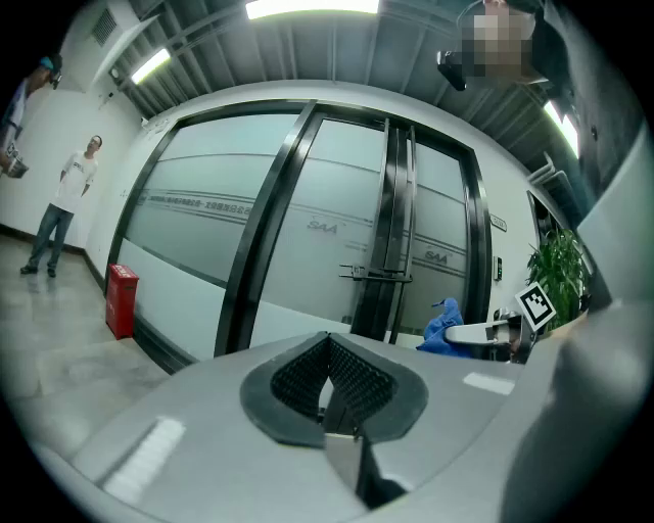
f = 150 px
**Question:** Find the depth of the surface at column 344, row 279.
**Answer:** ~92.1 centimeters

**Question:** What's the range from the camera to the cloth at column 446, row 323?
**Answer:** ~20.6 centimeters

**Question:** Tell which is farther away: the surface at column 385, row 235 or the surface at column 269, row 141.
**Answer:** the surface at column 269, row 141

